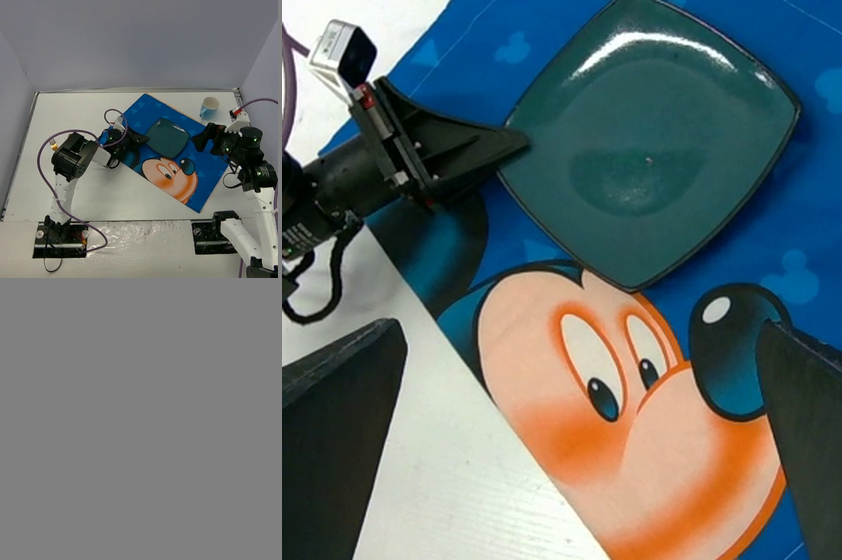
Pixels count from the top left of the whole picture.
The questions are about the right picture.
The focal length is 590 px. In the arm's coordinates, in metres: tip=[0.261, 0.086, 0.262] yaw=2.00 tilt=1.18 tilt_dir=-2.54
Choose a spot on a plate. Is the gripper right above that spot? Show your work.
Plate: pixel (649, 136)
Where the gripper would land: (741, 383)
Offset right in the image ≈ -0.049 m
Offset up in the image ≈ 0.175 m
Image right, in the arm's axes = (cos(yaw), sin(yaw)) = (cos(2.00), sin(2.00)) = (-0.416, 0.909)
Image up, in the arm's axes = (-sin(yaw), cos(yaw)) = (-0.909, -0.416)
Move = offset right × image right + offset up × image up = -0.049 × (-0.416, 0.909) + 0.175 × (-0.909, -0.416) = (-0.139, -0.117) m
New position = tip + move = (0.261, 0.086) + (-0.139, -0.117) = (0.122, -0.031) m
Distance to move = √((-0.139)² + (-0.117)²) = 0.182 m
Lined up (within 0.02 m)? 0.182 ≥ 0.02, so no
